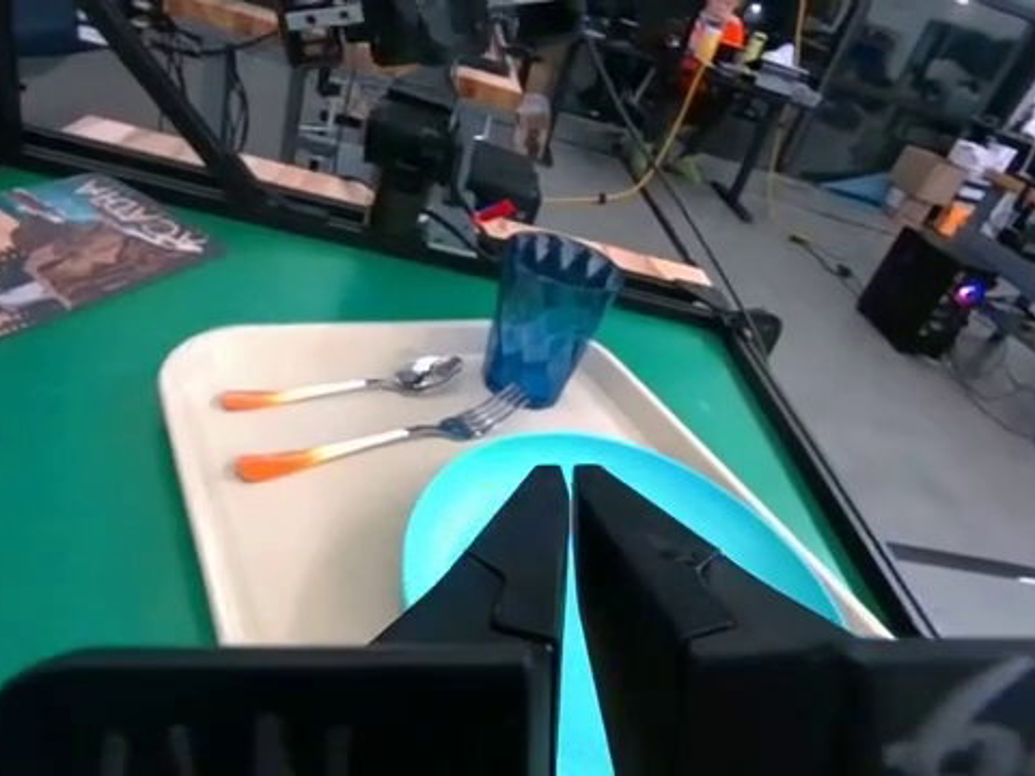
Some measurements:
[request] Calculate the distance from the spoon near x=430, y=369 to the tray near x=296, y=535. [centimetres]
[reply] 18.1 cm
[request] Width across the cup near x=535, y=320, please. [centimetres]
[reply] 7.2 cm
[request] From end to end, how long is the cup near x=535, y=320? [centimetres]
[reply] 12.7 cm
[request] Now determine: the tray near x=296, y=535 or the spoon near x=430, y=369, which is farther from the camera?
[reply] the spoon
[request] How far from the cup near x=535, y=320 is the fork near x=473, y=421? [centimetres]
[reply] 8.5 cm
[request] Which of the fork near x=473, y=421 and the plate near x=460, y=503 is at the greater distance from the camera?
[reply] the fork
